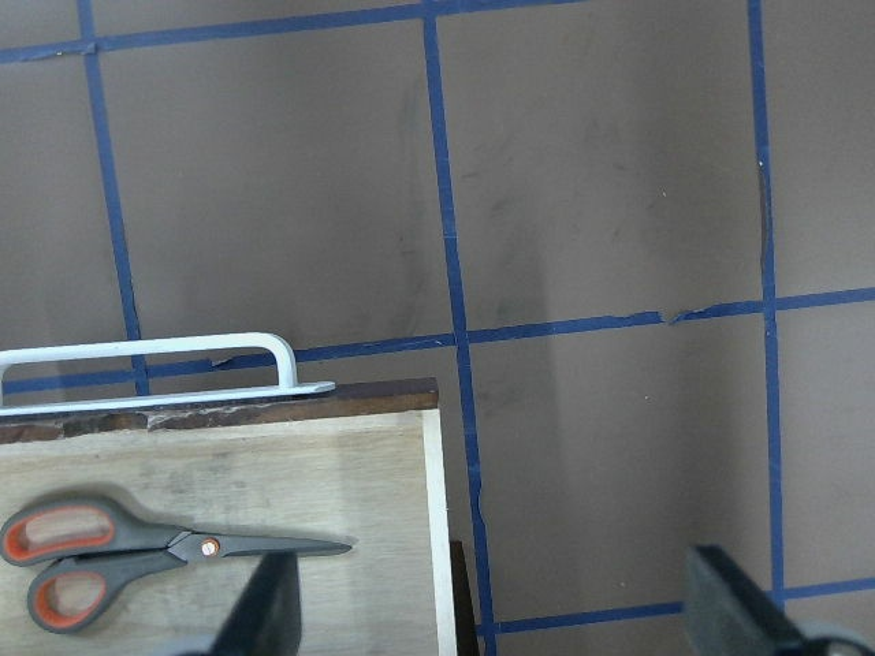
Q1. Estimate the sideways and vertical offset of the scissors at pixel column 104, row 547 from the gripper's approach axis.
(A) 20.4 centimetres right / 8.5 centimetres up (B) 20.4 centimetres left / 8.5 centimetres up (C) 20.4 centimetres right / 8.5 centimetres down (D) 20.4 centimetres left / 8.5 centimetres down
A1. D

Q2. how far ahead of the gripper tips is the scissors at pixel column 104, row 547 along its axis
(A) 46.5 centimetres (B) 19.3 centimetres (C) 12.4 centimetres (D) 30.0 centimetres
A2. B

